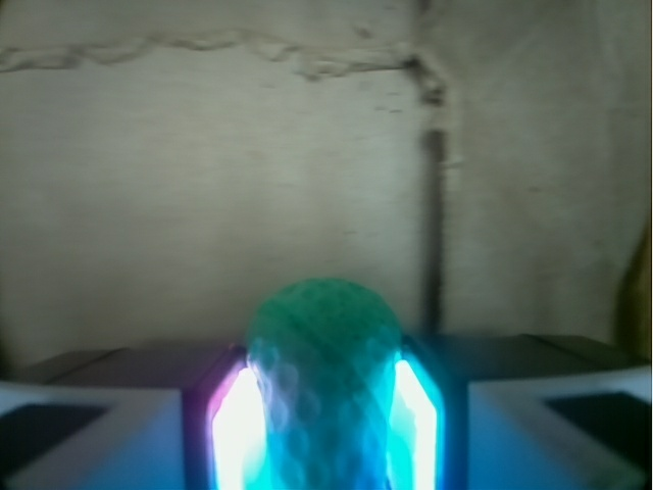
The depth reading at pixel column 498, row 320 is 7.6 cm.
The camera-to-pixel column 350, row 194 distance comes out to 7.5 cm.
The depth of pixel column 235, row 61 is 7.2 cm.
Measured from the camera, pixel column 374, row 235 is 7.5 cm away.
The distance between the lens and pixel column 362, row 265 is 7.5 cm.
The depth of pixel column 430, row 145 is 7.6 cm.
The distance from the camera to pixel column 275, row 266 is 7.3 cm.
